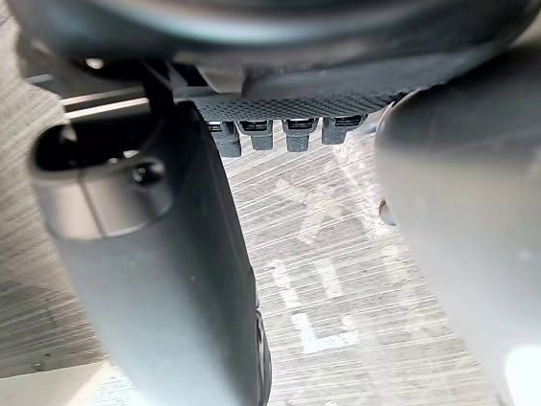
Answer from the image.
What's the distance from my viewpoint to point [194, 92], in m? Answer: 0.063 m
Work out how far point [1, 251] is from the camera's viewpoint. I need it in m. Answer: 0.993 m
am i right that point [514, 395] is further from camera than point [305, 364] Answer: no
